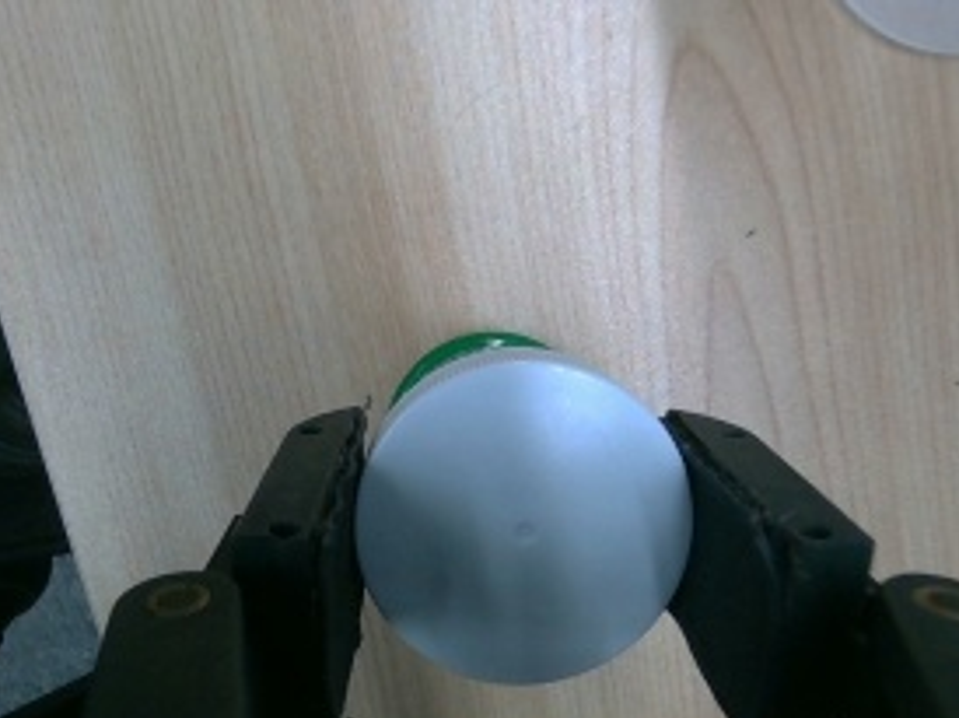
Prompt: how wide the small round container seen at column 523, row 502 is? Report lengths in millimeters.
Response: 36 mm

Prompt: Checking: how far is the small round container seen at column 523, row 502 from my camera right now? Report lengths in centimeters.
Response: 8 cm

